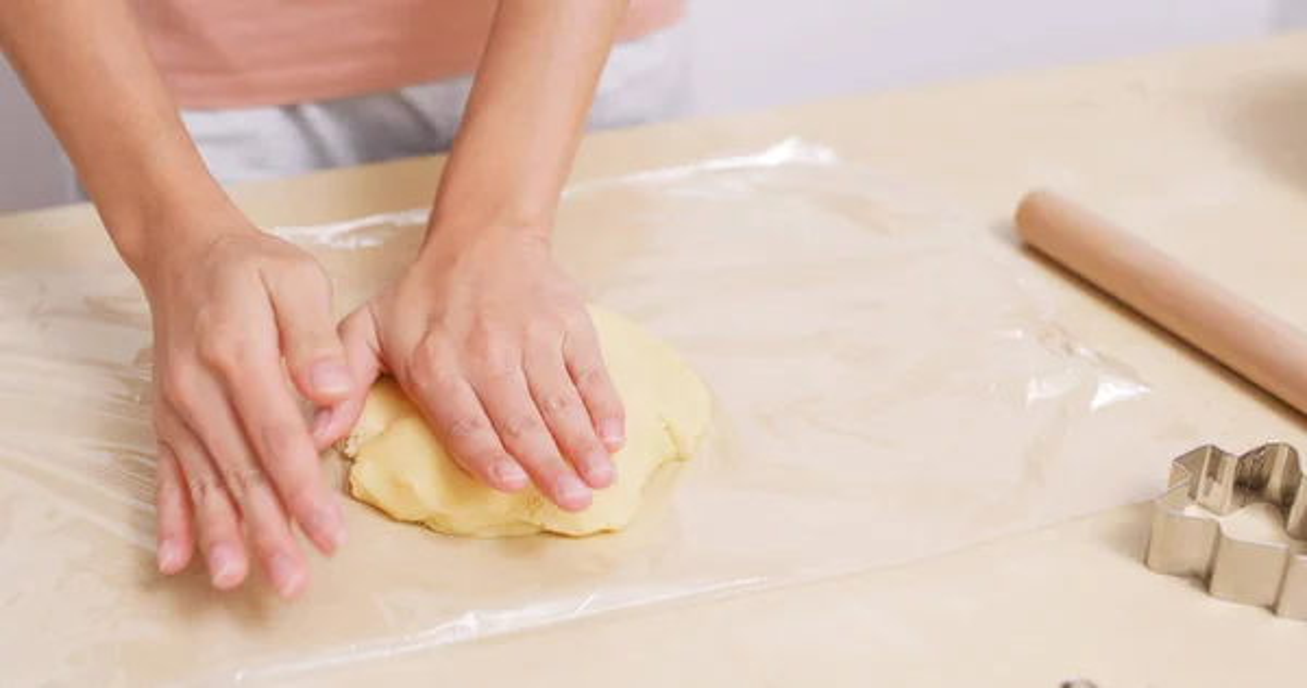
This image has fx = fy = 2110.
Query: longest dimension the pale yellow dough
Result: It's 17.0cm long.
